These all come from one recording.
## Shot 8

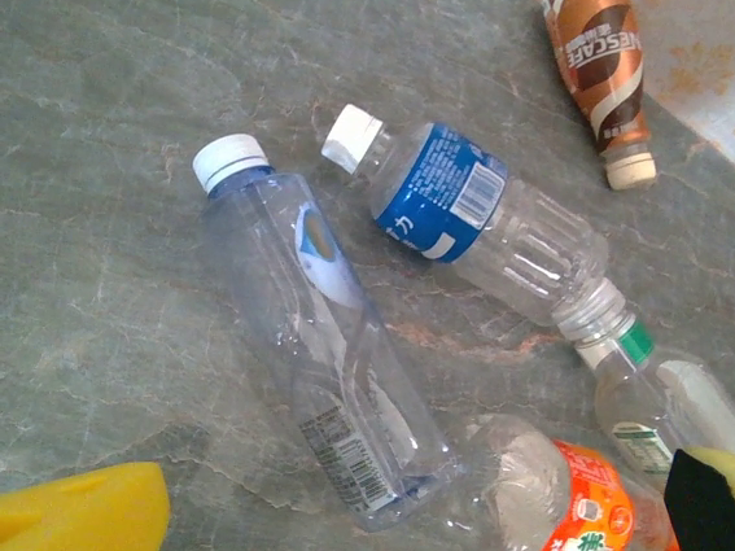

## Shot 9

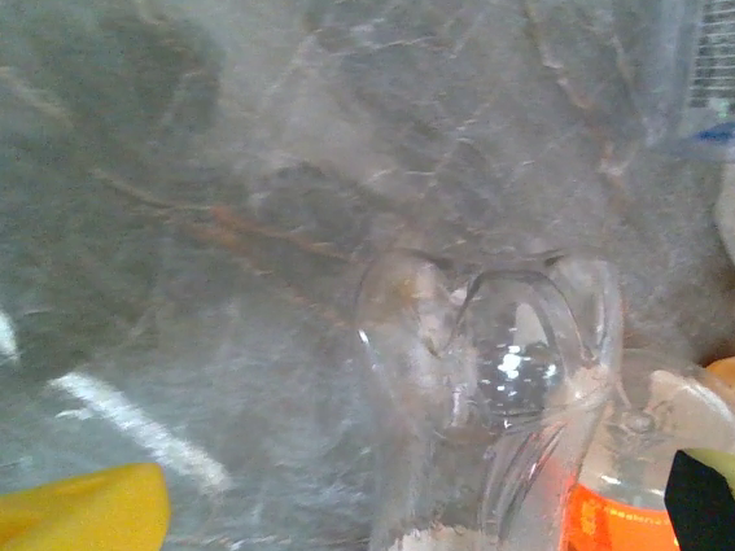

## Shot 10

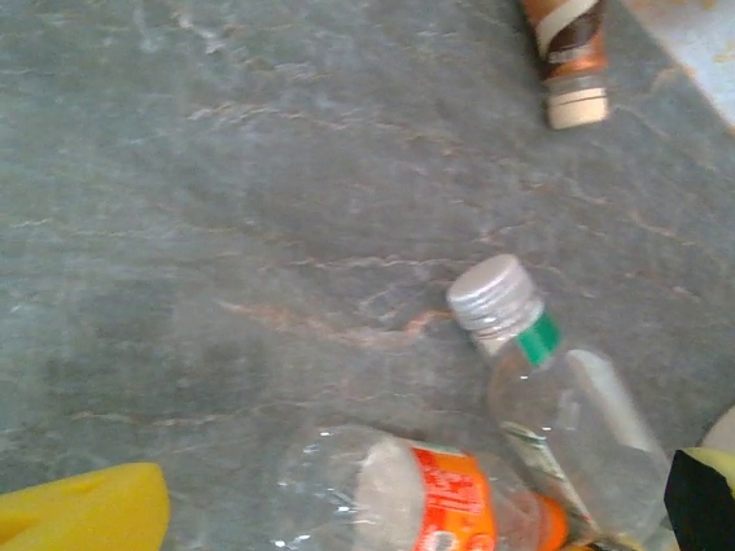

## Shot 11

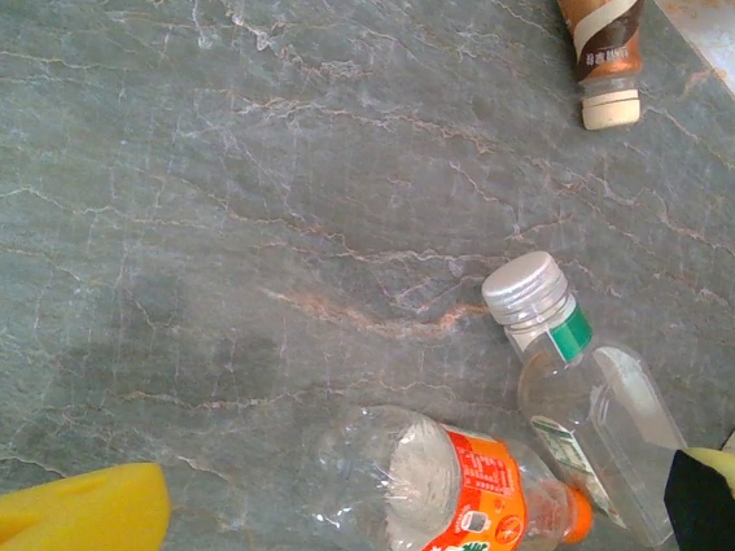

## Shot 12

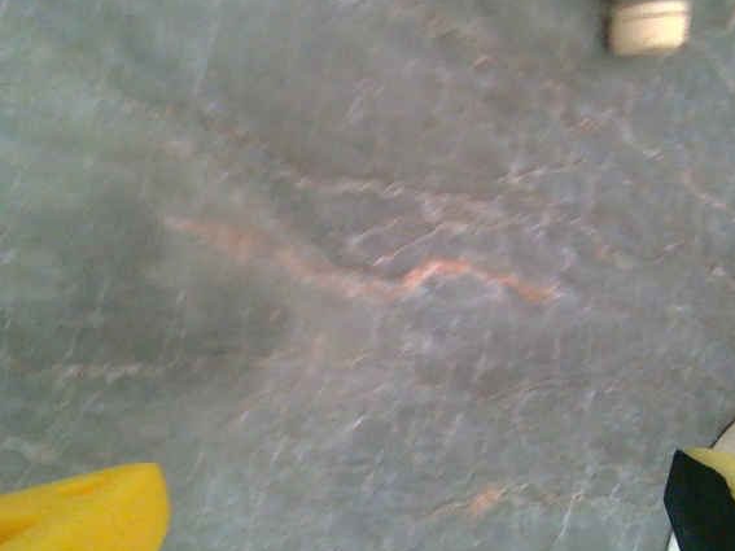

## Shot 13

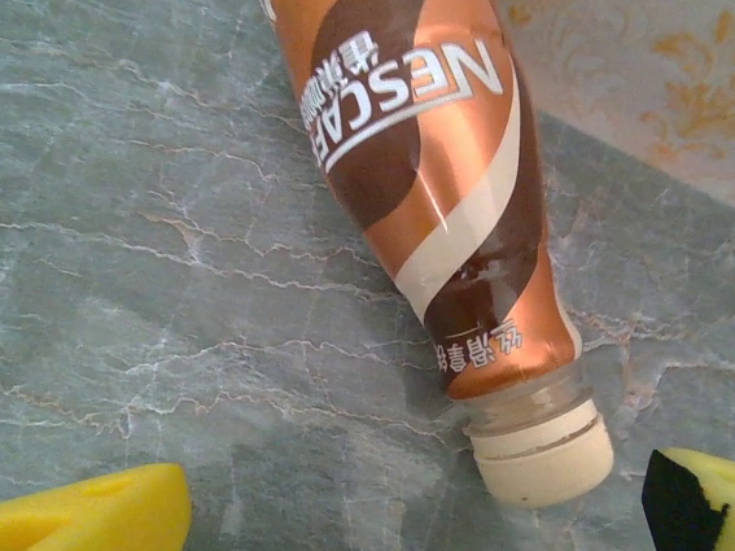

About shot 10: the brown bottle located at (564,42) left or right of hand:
right
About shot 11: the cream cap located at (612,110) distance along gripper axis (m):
0.25
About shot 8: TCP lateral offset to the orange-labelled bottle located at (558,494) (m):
right by 0.06
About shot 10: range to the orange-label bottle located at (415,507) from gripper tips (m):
0.12
